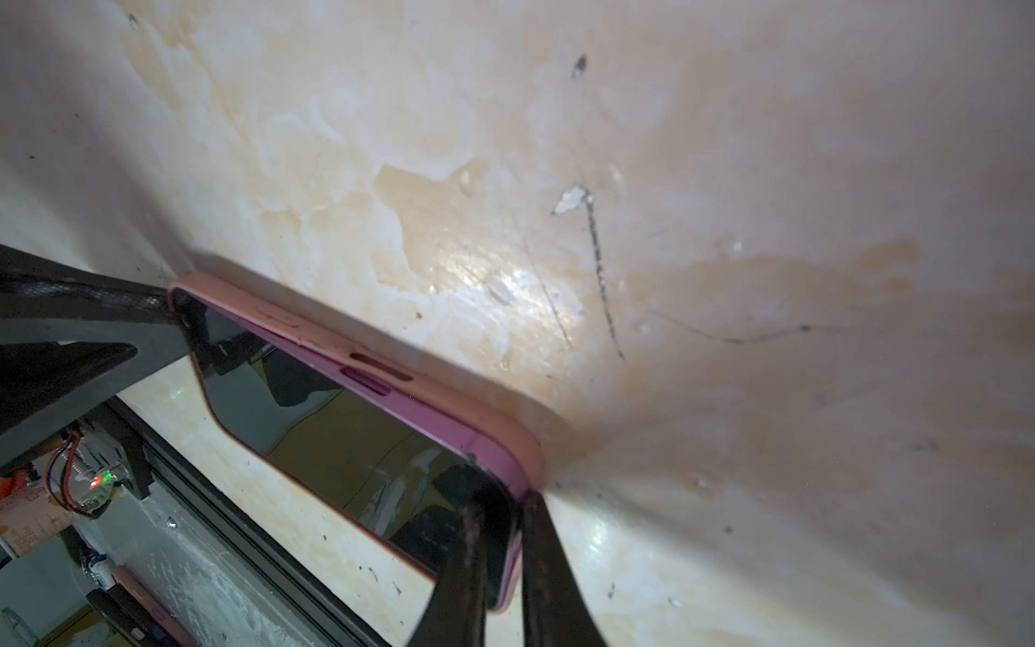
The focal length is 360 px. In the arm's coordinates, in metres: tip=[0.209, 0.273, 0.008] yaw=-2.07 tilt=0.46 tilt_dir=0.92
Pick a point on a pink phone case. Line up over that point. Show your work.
Pink phone case: at (504, 442)
Where the gripper would land: (497, 514)
Offset right in the image ≈ -0.001 m
Offset up in the image ≈ 0.018 m
Image right, in the arm's axes = (cos(yaw), sin(yaw)) = (cos(-2.07), sin(-2.07)) = (-0.479, -0.878)
Image up, in the arm's axes = (-sin(yaw), cos(yaw)) = (0.878, -0.479)
Move = offset right · image right + offset up · image up = -0.001 · (-0.479, -0.878) + 0.018 · (0.878, -0.479) = (0.016, -0.008) m
Target = tip + move = (0.209, 0.273) + (0.016, -0.008) = (0.225, 0.265) m
Length of the move = √(0.016² + (-0.008)²) = 0.018 m
Lined up before the move (within 0.02 m)? 0.018 < 0.02, so yes
